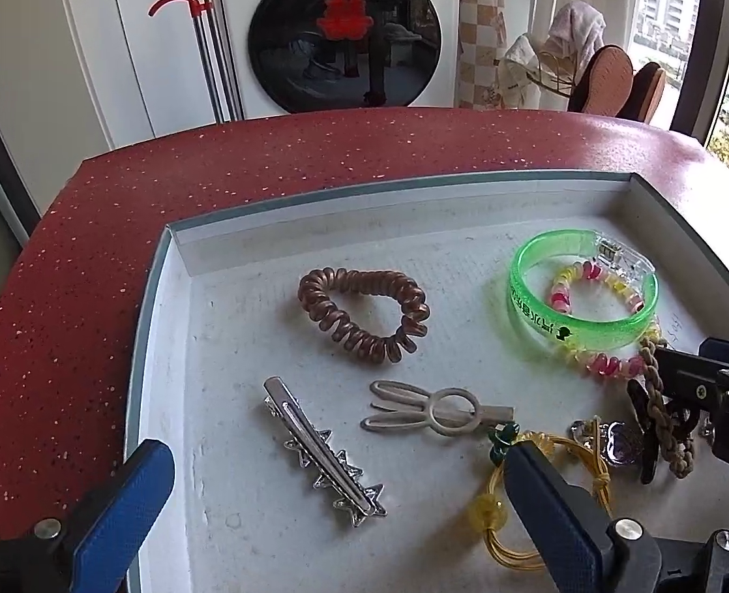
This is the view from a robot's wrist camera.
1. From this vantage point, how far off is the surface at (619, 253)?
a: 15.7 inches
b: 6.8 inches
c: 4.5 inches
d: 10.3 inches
b: 6.8 inches
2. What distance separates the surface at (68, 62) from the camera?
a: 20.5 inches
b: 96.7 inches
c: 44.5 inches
a: 20.5 inches
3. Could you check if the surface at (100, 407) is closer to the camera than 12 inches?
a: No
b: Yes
b: Yes
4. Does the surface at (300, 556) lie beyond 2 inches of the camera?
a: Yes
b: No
a: Yes
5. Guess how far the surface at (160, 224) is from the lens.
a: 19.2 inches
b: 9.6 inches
b: 9.6 inches
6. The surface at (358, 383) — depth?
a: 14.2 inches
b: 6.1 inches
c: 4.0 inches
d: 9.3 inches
b: 6.1 inches
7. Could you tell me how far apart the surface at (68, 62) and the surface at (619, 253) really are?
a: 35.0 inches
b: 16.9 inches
a: 35.0 inches
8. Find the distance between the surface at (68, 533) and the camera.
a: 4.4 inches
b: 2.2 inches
b: 2.2 inches
